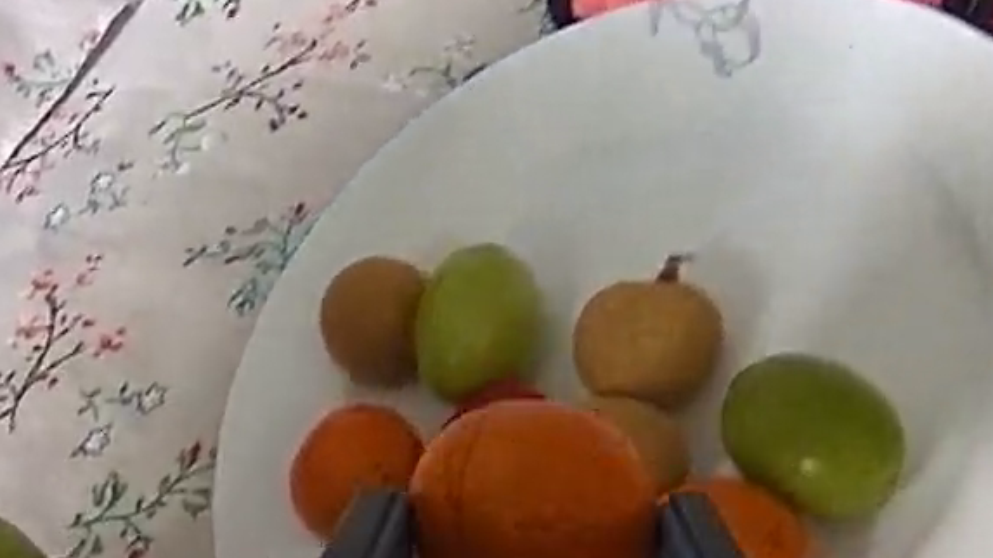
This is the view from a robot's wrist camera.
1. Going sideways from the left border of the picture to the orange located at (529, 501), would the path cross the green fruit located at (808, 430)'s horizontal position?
no
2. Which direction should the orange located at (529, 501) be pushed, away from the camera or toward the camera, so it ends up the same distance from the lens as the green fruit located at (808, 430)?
away from the camera
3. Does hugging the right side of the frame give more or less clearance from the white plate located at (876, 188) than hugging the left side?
less
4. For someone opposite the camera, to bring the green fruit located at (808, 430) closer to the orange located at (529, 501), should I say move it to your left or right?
right
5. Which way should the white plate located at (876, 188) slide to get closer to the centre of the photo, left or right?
left
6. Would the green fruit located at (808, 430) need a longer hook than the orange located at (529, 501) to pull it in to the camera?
yes
